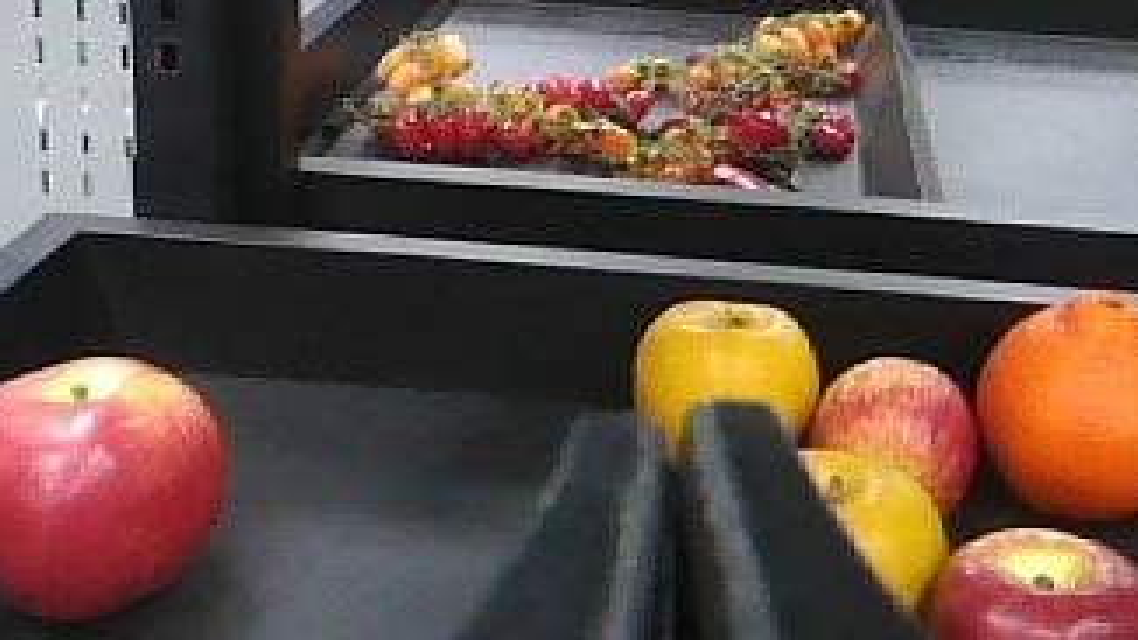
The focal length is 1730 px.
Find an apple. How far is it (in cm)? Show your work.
Location: (89, 459)
Edges: (89, 358), (89, 617)
Apparent span = 617 - 358 = 259 px
Physical span ≈ 9.2 cm
Distance from the camera = focal length · physical span / apparent span = 1730 · 9.2 / 259 = 61.5 cm
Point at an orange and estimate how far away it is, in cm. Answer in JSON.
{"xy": [1090, 407], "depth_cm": 71.7}
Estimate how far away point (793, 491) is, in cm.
10.1
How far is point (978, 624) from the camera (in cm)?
56.0
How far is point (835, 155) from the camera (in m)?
1.222
